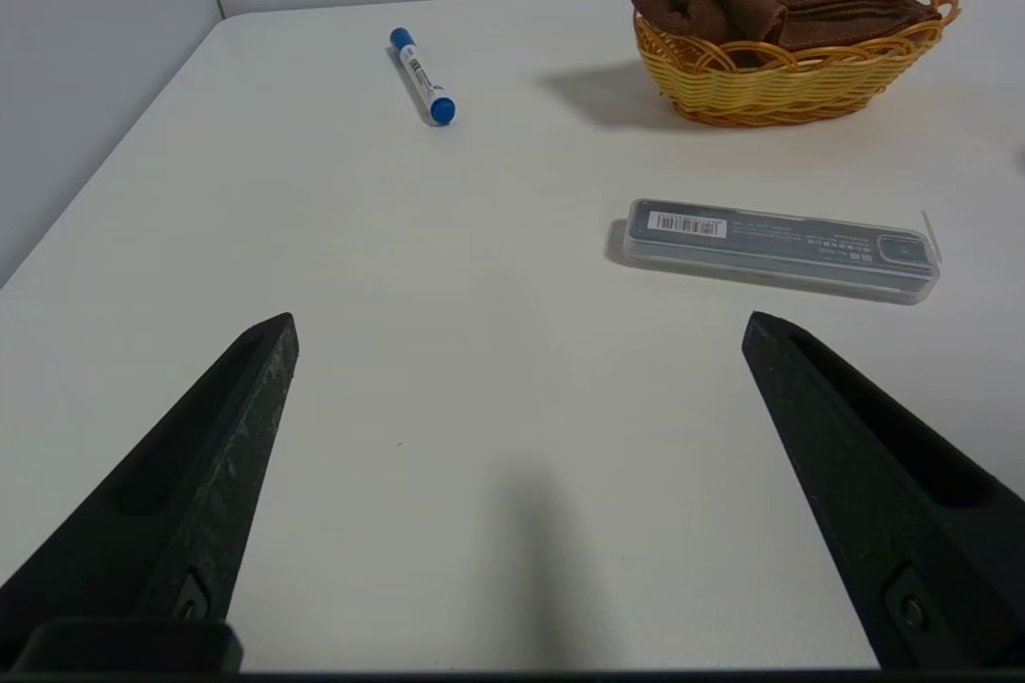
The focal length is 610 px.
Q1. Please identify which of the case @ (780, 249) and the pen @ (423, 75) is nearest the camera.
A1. the case

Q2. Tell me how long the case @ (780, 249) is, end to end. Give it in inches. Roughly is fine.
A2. about 5 inches

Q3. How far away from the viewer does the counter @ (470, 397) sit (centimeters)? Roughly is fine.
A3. about 24 centimeters

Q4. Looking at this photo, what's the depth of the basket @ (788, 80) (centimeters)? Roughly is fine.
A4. about 33 centimeters

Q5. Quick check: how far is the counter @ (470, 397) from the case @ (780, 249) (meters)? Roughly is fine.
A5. about 0.15 meters

